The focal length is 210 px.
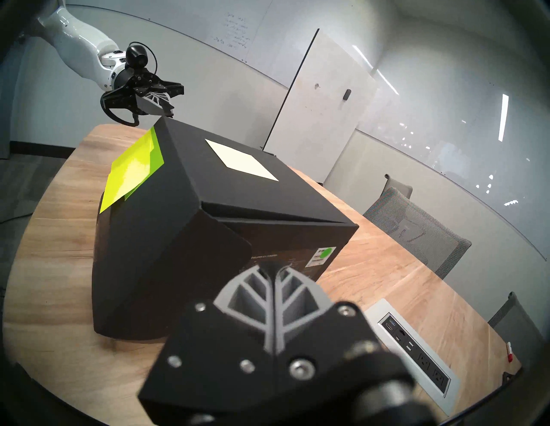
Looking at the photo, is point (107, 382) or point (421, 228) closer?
point (107, 382)

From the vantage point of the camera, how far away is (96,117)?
1403mm

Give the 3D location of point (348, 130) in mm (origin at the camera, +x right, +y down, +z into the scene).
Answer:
(982, -1002, 2623)

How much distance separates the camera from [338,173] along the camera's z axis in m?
3.006

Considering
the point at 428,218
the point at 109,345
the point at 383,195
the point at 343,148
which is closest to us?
the point at 109,345

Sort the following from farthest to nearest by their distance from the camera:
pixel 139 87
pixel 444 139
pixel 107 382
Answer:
pixel 444 139, pixel 139 87, pixel 107 382

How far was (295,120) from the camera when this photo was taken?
216.5 cm

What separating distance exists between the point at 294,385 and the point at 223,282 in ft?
0.461

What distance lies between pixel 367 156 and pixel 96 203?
2.923m

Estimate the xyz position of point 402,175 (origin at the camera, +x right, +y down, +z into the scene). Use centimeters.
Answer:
(154.1, -37.6, 235.2)

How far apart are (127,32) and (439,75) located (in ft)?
10.271

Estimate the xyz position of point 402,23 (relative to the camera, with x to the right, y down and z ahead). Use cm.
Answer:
(180.2, -255.0, 227.6)

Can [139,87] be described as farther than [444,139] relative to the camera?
No

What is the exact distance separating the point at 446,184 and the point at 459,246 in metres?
1.702

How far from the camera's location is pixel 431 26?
198.3 cm

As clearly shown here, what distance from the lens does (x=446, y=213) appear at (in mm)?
1968

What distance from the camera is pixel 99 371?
0.135 metres

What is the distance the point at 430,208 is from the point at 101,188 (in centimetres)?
269.4

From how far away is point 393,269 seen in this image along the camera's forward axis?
582mm

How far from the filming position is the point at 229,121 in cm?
206.1

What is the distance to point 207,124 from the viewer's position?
196.7 cm

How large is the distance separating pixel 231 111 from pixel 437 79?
2407mm

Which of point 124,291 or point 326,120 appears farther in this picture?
point 326,120
